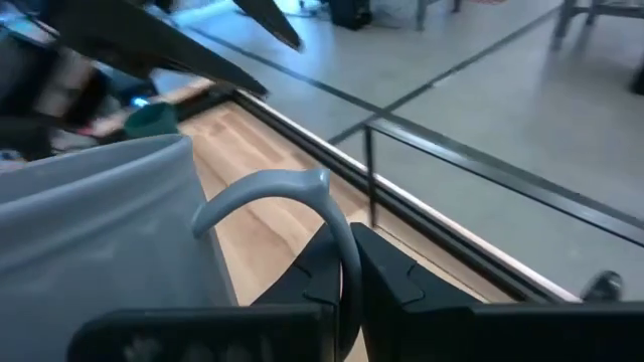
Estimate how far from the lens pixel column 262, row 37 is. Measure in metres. 3.687 m.
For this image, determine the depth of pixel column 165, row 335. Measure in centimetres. 3.4 cm.
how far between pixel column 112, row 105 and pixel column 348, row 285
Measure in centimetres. 17.7 cm.
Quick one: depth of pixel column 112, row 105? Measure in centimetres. 18.6 cm.
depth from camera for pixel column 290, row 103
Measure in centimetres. 248.4 cm.
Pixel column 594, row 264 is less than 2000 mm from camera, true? Yep.
